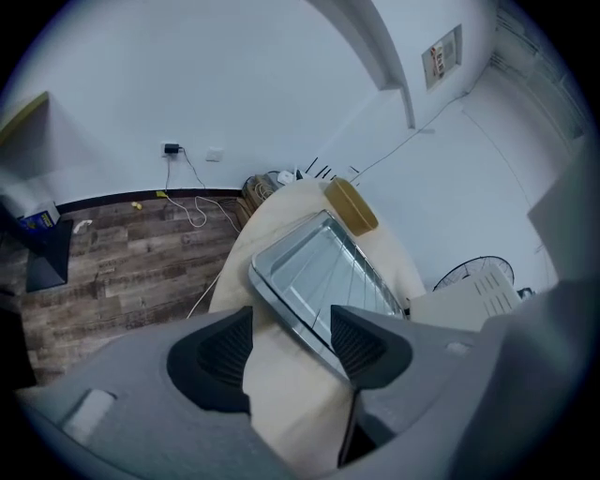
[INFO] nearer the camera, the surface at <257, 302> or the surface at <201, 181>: the surface at <257, 302>
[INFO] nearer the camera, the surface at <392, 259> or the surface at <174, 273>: the surface at <392, 259>
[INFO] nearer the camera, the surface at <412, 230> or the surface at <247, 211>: the surface at <247, 211>
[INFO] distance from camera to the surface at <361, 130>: 0.956 metres
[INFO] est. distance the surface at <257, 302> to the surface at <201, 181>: 1.042 metres
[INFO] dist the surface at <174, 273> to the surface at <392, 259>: 1.023 metres
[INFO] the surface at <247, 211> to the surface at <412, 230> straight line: 1.601 metres
